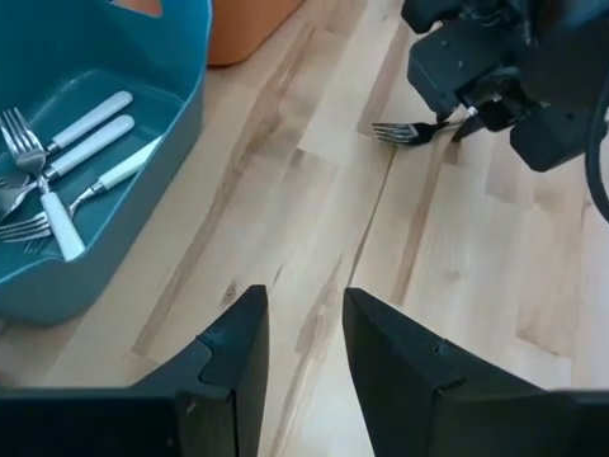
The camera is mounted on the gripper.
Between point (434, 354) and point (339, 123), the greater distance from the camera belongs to point (339, 123).
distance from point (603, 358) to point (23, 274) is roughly 396 mm
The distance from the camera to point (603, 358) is 328 mm.
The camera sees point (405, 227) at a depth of 361 mm.
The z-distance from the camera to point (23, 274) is 189 mm.
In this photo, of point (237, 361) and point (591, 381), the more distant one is point (591, 381).
